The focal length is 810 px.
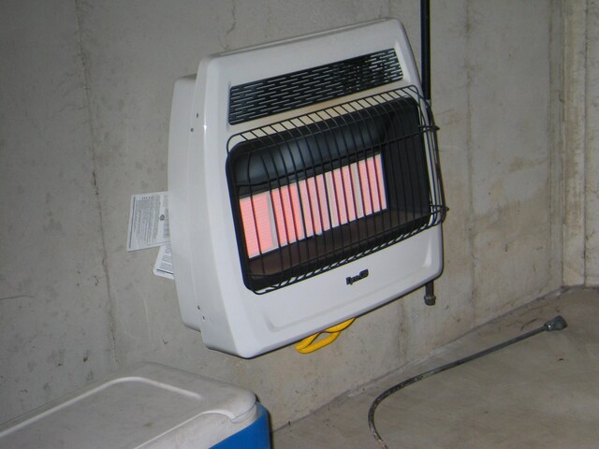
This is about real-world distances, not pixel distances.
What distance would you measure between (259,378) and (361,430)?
31cm

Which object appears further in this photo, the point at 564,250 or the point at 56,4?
the point at 564,250

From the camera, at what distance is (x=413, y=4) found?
7.44 feet

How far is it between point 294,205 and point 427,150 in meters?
0.42

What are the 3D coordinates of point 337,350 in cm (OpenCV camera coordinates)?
(11, 35, 226)

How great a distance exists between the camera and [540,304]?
2873mm

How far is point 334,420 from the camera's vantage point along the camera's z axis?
2.19 metres

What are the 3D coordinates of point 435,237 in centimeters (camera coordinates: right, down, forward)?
(33, 3, 198)

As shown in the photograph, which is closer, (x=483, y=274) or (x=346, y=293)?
(x=346, y=293)

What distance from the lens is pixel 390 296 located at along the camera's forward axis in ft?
6.15

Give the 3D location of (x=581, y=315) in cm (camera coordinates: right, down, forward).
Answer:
(96, 31, 274)

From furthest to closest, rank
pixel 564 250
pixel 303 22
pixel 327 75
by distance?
pixel 564 250 > pixel 303 22 > pixel 327 75

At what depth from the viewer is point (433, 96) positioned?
7.76 feet

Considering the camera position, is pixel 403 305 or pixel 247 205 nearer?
pixel 247 205

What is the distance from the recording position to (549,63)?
2762mm

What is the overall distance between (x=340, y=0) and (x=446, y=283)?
977 millimetres

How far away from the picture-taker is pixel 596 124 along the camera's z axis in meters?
2.82

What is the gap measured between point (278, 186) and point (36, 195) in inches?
18.5

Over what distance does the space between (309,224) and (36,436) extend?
68cm

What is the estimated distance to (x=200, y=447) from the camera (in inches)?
52.7

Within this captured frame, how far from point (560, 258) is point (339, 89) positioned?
1.59 meters

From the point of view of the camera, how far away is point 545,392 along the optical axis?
7.38ft

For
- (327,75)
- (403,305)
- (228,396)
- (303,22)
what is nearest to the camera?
(228,396)
